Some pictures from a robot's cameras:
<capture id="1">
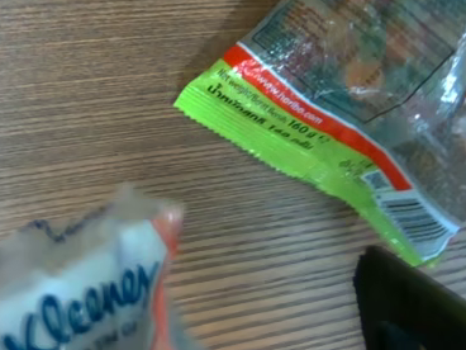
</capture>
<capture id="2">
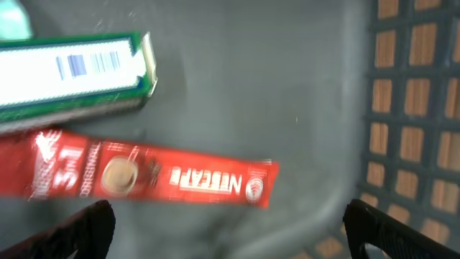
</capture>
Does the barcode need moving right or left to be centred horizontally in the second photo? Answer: right
